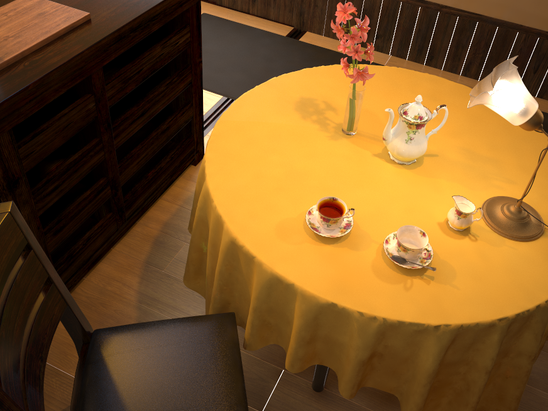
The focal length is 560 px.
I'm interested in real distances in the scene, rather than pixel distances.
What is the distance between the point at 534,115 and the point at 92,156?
1.47m

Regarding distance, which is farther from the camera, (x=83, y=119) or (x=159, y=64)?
(x=159, y=64)

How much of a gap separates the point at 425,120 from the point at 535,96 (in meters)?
2.22

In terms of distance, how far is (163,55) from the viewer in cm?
222

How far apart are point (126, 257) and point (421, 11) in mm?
2458

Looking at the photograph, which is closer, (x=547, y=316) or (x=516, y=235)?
(x=547, y=316)

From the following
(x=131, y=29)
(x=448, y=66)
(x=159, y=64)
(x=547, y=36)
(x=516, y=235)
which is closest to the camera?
(x=516, y=235)

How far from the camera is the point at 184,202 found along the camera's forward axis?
8.78ft

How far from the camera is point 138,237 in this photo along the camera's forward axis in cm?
250

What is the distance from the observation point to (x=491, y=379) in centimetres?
175

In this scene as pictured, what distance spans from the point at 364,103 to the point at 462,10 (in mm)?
1753

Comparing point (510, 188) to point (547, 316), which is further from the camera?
point (510, 188)

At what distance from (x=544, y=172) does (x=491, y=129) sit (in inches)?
10.4

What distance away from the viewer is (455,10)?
136 inches

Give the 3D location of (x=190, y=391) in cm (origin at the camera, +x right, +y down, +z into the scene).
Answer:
(-22, 49, 149)

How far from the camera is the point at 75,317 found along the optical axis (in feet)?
5.11

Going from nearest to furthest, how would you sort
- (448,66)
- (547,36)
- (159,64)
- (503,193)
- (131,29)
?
(503,193)
(131,29)
(159,64)
(547,36)
(448,66)

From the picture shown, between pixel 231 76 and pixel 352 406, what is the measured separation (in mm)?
2207

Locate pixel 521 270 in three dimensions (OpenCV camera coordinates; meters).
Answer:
(0.71, 0.19, 1.59)

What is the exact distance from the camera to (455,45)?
142 inches

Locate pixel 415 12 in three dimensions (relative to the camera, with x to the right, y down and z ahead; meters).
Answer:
(0.93, -1.27, 3.57)

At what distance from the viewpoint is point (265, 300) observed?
1.60 meters

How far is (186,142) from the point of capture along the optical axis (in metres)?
2.69
